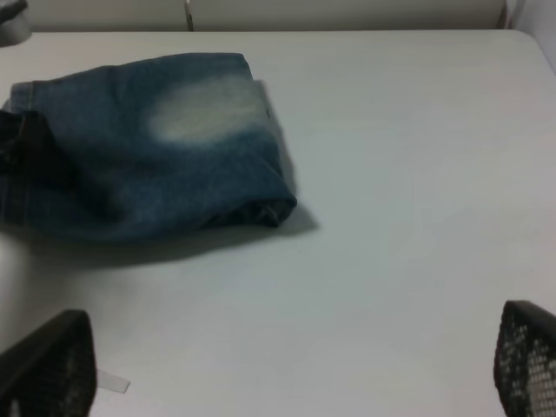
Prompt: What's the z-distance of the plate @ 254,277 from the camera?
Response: I'd need a view that shows the plate, and this one doesn't.

Prompt: Find the distance between point 298,272 and the camera.
Response: Around 0.442m.

Prompt: Locate the shorts with one point.
Response: 148,148

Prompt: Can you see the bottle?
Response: No.

